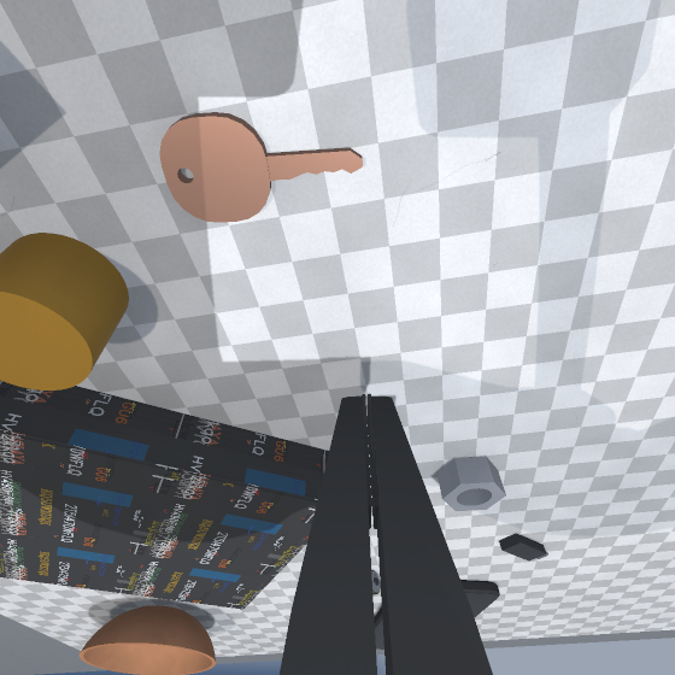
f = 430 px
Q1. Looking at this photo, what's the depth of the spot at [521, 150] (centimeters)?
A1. 11.0 cm

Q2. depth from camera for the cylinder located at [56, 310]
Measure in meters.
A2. 0.108 m

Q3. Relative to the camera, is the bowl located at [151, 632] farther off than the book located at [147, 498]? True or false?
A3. True

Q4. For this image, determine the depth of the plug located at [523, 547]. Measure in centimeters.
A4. 25.6 cm

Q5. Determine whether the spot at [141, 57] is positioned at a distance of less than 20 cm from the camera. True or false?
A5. True

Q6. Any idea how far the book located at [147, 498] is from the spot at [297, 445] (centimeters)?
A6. 6.4 cm

